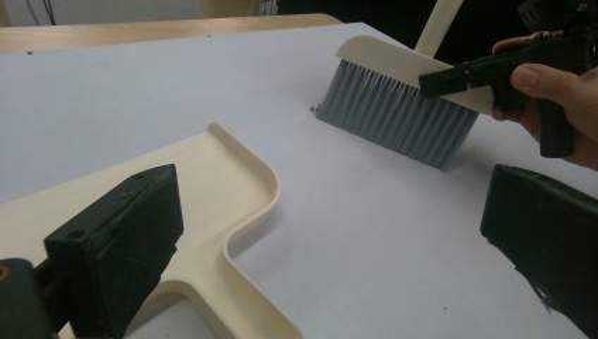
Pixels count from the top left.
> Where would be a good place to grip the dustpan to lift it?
By its handle.
> Hey, which is nearer the camera, the dustpan @ x=212, y=187 or the brush @ x=394, y=106?
the dustpan
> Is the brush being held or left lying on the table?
The brush is being held up by another gripper in someone's hand.
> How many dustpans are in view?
One dustpan.
